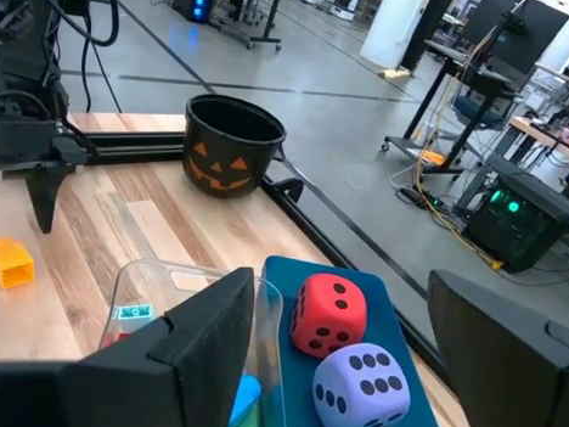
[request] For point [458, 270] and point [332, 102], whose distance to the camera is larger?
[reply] point [332, 102]
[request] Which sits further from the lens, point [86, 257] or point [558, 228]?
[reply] point [558, 228]
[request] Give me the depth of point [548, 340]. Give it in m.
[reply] 0.06
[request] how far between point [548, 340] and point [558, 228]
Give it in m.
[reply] 3.16
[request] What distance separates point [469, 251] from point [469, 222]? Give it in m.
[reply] 0.29
